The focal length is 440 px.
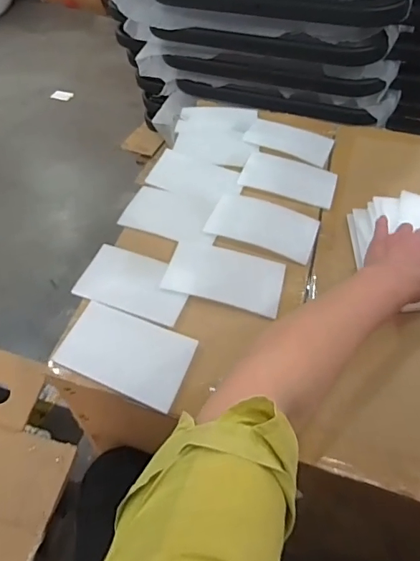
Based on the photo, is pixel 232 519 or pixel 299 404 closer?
pixel 232 519

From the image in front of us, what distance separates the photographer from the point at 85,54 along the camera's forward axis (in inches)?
80.86

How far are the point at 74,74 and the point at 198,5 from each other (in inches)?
53.40

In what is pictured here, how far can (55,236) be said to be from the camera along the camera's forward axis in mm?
1493

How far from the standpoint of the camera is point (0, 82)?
76.79 inches

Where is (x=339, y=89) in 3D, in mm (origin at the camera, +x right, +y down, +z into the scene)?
(293, -433, 921)

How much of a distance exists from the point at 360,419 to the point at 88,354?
0.290 meters

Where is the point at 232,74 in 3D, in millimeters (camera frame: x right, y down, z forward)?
(56, -508, 994)

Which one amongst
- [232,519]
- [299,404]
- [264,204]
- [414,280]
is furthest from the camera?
[264,204]

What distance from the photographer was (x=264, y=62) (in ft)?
3.077

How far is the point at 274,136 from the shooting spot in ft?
2.389

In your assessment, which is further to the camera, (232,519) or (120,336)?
(120,336)

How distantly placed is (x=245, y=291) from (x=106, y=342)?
0.561 ft

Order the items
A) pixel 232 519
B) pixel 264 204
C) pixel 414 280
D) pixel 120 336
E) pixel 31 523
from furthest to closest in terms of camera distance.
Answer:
1. pixel 31 523
2. pixel 264 204
3. pixel 120 336
4. pixel 414 280
5. pixel 232 519

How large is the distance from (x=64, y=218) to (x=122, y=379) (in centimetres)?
111.2

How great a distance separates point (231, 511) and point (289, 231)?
41.0 cm

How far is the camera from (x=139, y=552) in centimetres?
23.7

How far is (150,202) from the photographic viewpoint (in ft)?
2.110

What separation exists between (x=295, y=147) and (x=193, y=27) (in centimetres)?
41.6

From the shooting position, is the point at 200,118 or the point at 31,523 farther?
the point at 31,523

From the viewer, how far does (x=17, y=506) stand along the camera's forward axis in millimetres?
885

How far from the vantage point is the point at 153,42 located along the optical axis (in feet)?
3.312

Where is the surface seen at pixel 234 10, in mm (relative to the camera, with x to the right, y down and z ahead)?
(55, -587, 848)
